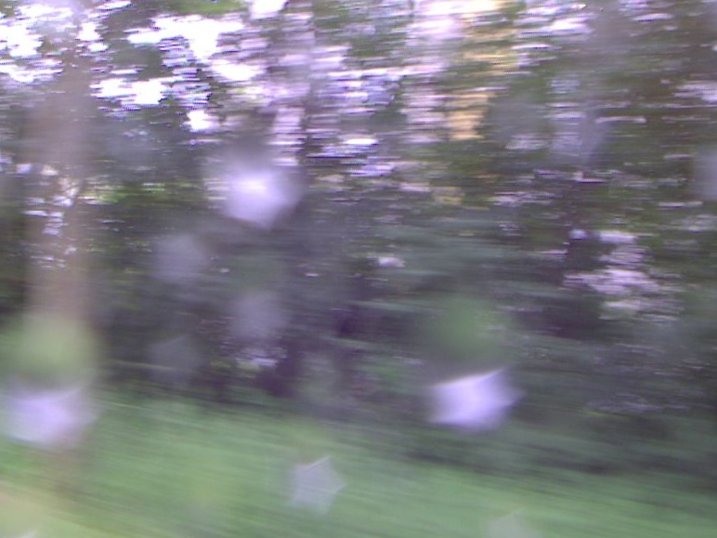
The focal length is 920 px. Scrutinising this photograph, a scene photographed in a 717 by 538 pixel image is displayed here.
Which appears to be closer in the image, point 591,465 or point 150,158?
point 591,465

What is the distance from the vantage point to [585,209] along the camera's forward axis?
50.6ft

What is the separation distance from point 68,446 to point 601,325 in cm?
891

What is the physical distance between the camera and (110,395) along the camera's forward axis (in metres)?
12.0

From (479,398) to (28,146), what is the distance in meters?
6.09

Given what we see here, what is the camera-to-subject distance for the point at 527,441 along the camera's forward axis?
9142 mm

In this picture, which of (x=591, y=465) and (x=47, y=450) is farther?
(x=591, y=465)

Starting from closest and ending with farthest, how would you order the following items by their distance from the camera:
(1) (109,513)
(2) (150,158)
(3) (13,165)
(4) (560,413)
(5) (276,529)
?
1. (5) (276,529)
2. (1) (109,513)
3. (4) (560,413)
4. (2) (150,158)
5. (3) (13,165)

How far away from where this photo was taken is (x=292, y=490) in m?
6.47

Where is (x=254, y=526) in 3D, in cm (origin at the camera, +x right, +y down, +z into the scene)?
(-75, 176, 636)

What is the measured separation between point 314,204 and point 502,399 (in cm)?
424

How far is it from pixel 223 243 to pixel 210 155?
1.72m

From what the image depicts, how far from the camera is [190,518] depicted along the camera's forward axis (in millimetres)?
6766

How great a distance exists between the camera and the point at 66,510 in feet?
22.4

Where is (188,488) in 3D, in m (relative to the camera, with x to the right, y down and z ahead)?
(-1.31, 1.61, 6.85)

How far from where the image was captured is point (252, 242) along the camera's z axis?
12398mm

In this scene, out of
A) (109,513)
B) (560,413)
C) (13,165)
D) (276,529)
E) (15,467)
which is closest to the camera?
(276,529)

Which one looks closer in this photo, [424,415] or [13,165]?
[424,415]

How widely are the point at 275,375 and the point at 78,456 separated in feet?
29.2

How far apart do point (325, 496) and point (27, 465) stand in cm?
273

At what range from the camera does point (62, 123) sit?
7383 millimetres

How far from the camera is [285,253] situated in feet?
41.1

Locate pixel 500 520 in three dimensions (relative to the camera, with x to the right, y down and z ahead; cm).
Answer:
(103, 177, 655)
